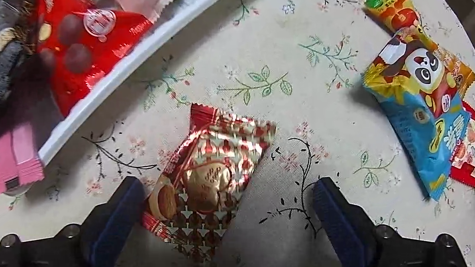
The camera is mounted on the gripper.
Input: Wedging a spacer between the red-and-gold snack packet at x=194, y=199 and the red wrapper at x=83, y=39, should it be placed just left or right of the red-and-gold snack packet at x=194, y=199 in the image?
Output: Left.
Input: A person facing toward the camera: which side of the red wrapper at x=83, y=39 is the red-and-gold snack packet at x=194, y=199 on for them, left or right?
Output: Left.
